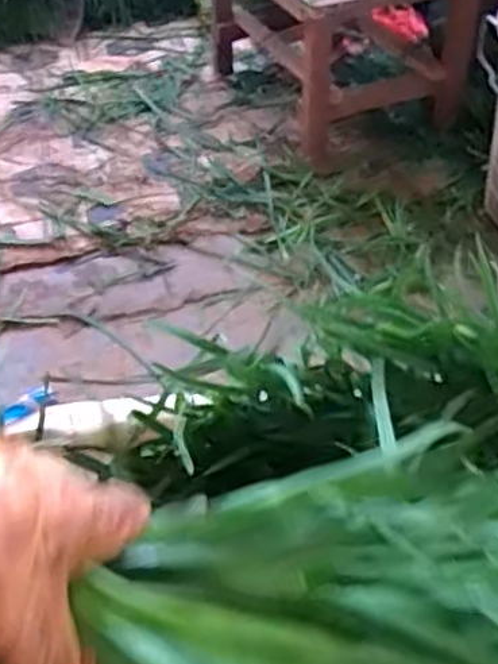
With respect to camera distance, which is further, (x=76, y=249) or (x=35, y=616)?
(x=76, y=249)

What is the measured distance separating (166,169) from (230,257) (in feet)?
0.713

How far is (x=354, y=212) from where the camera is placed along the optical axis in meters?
1.225

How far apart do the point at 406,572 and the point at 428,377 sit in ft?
0.726

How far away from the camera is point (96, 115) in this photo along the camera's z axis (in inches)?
55.46

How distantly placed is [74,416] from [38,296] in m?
0.576

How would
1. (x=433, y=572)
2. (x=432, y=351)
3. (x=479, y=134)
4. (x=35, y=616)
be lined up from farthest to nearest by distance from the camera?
(x=479, y=134), (x=432, y=351), (x=433, y=572), (x=35, y=616)

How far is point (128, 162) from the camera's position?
131.3cm

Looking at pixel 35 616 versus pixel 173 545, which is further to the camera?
pixel 173 545

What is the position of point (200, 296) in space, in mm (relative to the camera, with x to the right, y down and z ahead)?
(-75, -57, 1152)

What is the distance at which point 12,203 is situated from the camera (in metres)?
1.229

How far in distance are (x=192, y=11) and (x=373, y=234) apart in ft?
2.721

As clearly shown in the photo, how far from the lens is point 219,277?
1168mm

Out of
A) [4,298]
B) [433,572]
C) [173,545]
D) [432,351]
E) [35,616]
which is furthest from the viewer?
[4,298]

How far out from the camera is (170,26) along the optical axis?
5.455 feet

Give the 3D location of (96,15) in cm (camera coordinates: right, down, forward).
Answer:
(-35.8, -74.5, 166.8)

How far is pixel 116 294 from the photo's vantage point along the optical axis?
1.145 m

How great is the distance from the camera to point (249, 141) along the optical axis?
51.47 inches

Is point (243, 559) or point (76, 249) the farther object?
point (76, 249)

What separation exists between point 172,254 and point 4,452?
0.902 metres

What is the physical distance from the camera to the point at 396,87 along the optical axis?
1.268 meters

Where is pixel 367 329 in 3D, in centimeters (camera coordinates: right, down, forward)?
(8.1, -0.4, 55.3)

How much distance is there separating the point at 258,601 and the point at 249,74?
4.363ft
